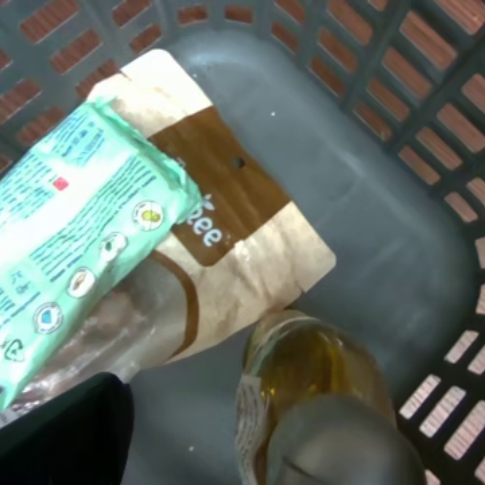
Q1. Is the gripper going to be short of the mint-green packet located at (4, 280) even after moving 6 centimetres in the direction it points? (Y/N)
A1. Y

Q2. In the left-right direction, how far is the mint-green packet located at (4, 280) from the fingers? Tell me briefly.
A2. Looks like 12 centimetres to the left.

